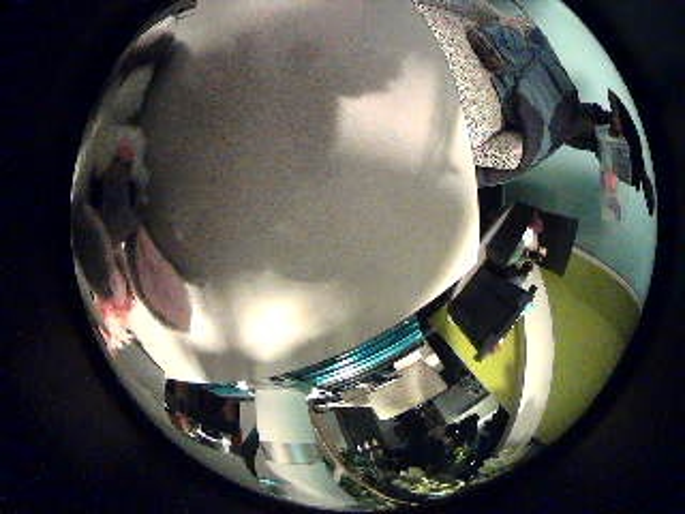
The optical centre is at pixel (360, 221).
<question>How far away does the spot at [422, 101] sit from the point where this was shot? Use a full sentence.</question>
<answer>In this image, the depth of the spot at [422, 101] is roughly 7.9cm.</answer>
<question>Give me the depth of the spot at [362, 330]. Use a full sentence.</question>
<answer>The z-distance from the camera to the spot at [362, 330] is 12.3cm.</answer>
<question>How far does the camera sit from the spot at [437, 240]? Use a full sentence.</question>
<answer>Measured from the camera, the spot at [437, 240] is 11.6cm away.</answer>
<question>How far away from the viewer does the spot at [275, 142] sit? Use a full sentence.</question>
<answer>Seen from the camera, the spot at [275, 142] lies at a depth of 6.3cm.</answer>
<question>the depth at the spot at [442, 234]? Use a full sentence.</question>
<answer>The distance between the lens and the spot at [442, 234] is 11.6cm.</answer>
